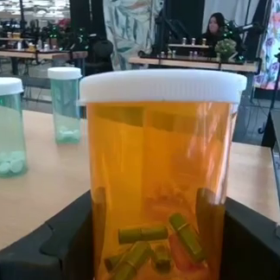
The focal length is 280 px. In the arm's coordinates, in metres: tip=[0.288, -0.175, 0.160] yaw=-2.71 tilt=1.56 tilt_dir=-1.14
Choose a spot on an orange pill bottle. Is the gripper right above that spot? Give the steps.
Orange pill bottle: pixel (159, 185)
Spot straight below the gripper: (150, 264)
Gap right in the image ≈ -0.001 m
Gap up in the image ≈ -0.030 m (measured parallel to the ground, though from here the point appears above the landing spot)
Image right, in the arm's axes = (cos(yaw), sin(yaw)) = (cos(-2.71), sin(-2.71)) = (-0.908, -0.418)
Image up, in the arm's axes = (-sin(yaw), cos(yaw)) = (0.418, -0.908)
Move = gap right * image right + gap up * image up = -0.001 * (-0.908, -0.418) + (-0.030) * (0.418, -0.908) = (-0.012, 0.028) m
Goal = tip + move = (0.288, -0.175) + (-0.012, 0.028) = (0.276, -0.147) m
Distance to move = sqrt((-0.012)^2 + 0.028^2) = 0.030 m
Lined up (within 0.02 m)? 0.030 >= 0.02, so no
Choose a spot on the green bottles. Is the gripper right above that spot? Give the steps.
Green bottles: pixel (7, 137)
Spot straight below the gripper: (150, 264)
Gap right in the image ≈ -0.090 m
Gap up in the image ≈ 0.080 m
Image right, in the arm's axes = (cos(yaw), sin(yaw)) = (cos(-2.71), sin(-2.71)) = (-0.908, -0.418)
Image up, in the arm's axes = (-sin(yaw), cos(yaw)) = (0.418, -0.908)
Move = gap right * image right + gap up * image up = -0.090 * (-0.908, -0.418) + 0.080 * (0.418, -0.908) = (0.115, -0.035) m
Goal = tip + move = (0.288, -0.175) + (0.115, -0.035) = (0.403, -0.210) m
Distance to move = sqrt(0.115^2 + (-0.035)^2) = 0.120 m
Lined up (within 0.02 m)? 0.120 >= 0.02, so no
